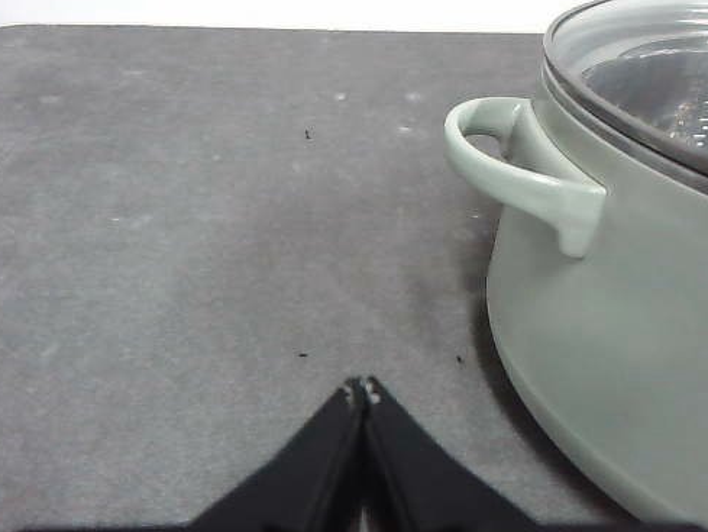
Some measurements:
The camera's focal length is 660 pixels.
[request] the depth at the steamer at (655,280)? (in cm) Format: JSON
[reply] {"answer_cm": 18.7}
[request] How far from the camera would you say point (64,260) is? (in cm) Format: JSON
[reply] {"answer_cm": 36.7}
[request] How much more distant from the viewpoint is point (471,264) than point (513,495)? (in cm) Format: JSON
[reply] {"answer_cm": 12.2}
[request] Is it more than 40 centimeters from the camera to point (312,19)? Format: JSON
[reply] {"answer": true}
